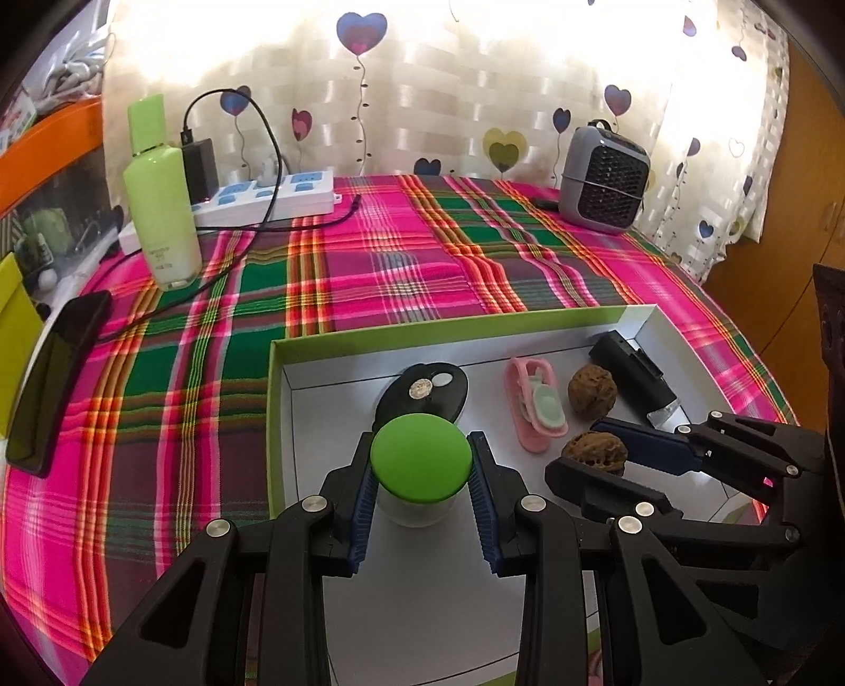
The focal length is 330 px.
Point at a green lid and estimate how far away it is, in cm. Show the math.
Location: (421, 456)
Edges: (370, 448), (470, 468)
Size in the image = sqrt((470 - 370)**2 + (468 - 448)**2) = 102 px
Real size ~ 3.2 cm
Depth = focal length * real size / size in the image = 330 * 3.2 / 102 = 10.4 cm
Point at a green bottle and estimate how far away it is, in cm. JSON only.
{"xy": [171, 239], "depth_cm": 17.0}
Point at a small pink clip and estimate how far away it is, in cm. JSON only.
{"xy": [538, 415], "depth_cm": 13.2}
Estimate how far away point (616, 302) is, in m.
0.239
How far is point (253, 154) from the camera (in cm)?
34.7
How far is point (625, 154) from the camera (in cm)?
26.5
